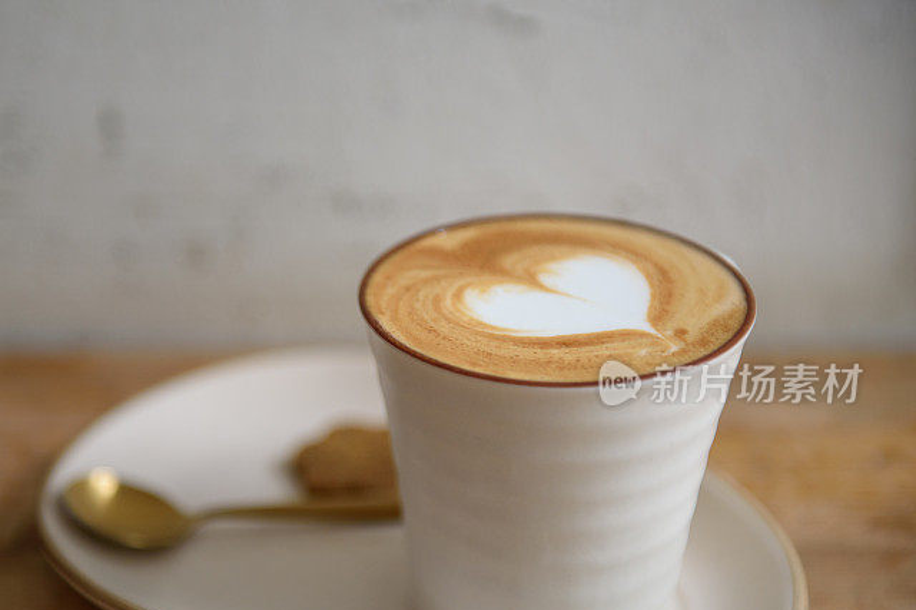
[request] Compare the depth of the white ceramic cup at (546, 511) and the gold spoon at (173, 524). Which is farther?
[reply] gold spoon
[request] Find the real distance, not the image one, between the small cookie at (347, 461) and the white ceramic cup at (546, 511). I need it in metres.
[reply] 0.11
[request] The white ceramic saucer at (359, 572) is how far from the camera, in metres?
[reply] 0.37
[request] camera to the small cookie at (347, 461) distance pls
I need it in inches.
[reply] 16
